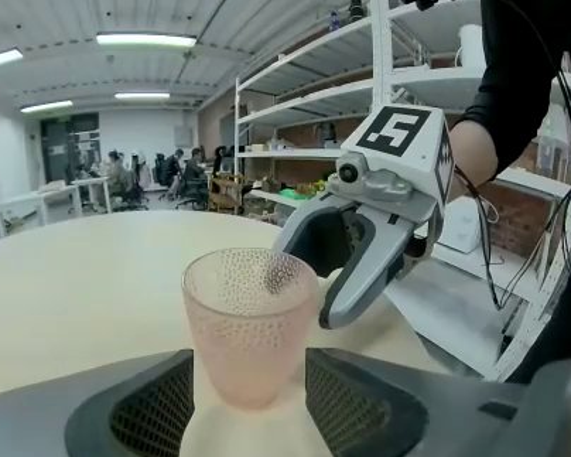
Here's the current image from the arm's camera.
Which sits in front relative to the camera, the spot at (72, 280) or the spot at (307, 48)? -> spot at (72, 280)
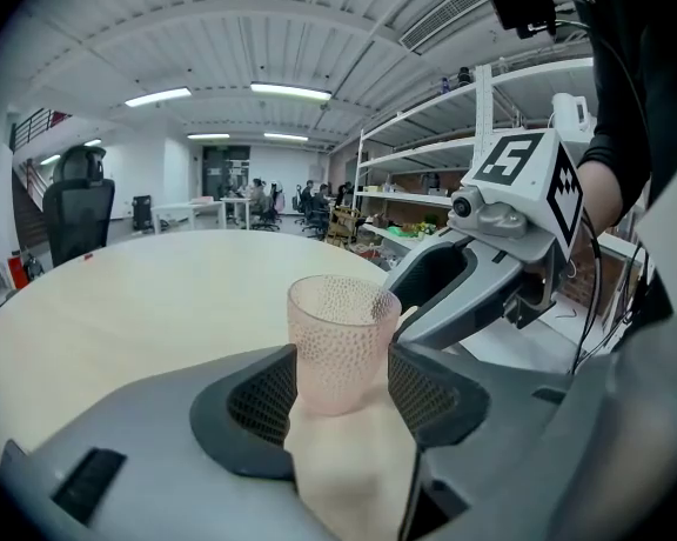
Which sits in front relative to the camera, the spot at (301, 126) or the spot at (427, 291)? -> spot at (427, 291)
